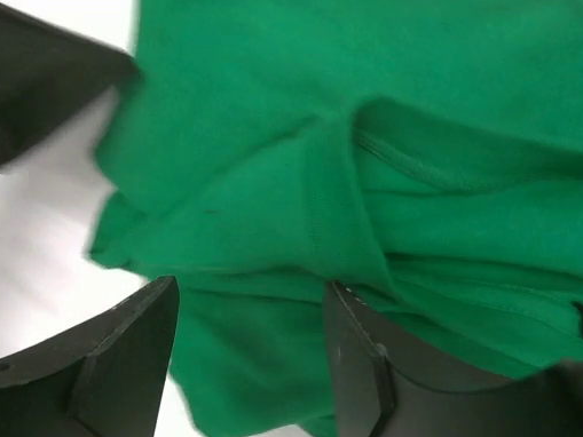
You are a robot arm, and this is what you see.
[request] the surface at (221, 46) vs the surface at (324, 422), which is further away
[reply] The surface at (221, 46)
[request] Does the surface at (378, 198) fall at a range of less than 400 millimetres from the camera?
[reply] Yes
[request] Please report the distance between the lens and the surface at (401, 78).
[reply] 180 millimetres
[request] How far is the surface at (142, 311) from me, looking through this camera?
[reply] 111 millimetres
[request] What depth would a depth sensor at the camera report for the surface at (533, 14)?
[reply] 168 millimetres
[request] How far does the surface at (233, 85) lie from the point of view of this shot?
[reply] 203 millimetres
